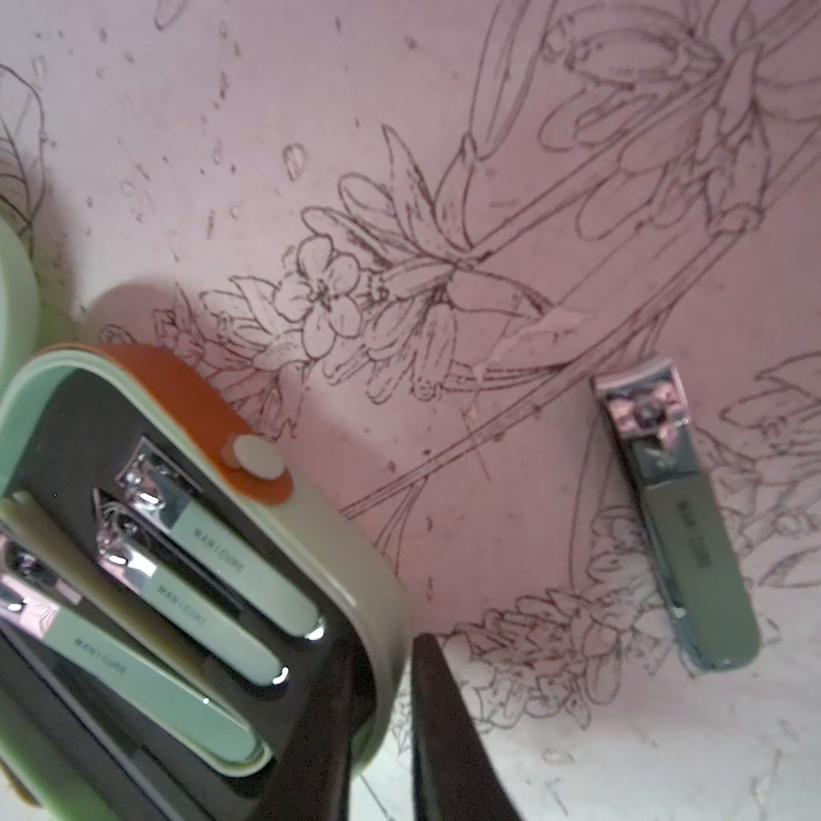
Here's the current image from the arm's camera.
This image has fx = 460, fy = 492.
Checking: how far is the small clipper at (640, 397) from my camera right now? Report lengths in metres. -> Depth: 0.080 m.
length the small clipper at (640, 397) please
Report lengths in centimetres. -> Roughly 5.4 cm.
